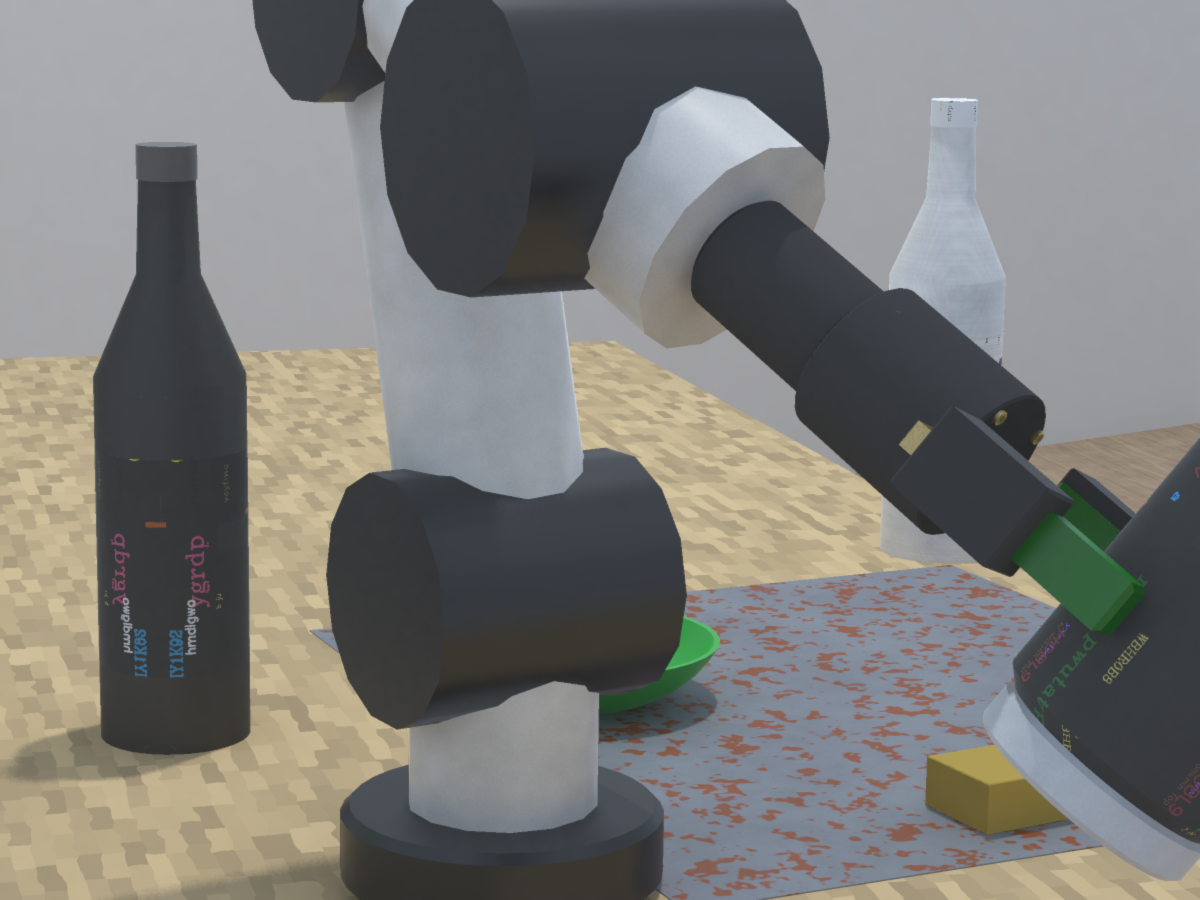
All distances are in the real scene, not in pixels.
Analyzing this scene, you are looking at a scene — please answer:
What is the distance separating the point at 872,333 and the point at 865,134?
4.734 meters

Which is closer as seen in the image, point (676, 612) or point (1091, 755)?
point (1091, 755)

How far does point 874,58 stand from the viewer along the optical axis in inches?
215.95

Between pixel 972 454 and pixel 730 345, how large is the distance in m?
4.620

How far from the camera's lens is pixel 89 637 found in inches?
61.04

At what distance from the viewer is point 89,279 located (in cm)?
451.1

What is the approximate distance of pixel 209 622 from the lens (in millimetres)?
1330

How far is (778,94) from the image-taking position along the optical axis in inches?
35.43

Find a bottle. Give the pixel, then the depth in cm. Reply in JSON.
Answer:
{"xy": [171, 490], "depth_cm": 131.0}

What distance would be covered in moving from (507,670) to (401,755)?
0.262 m

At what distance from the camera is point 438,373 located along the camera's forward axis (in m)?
1.111

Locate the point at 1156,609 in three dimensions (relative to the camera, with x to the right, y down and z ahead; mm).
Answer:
(158, 45, 759)

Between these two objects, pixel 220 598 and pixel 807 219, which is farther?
pixel 220 598

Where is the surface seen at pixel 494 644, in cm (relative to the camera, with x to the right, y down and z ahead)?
(-4.3, 7.9, 108.6)

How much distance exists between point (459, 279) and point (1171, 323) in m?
5.445

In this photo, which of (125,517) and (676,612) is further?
(125,517)

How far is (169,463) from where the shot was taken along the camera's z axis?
4.290 feet

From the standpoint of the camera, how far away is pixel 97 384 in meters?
1.319
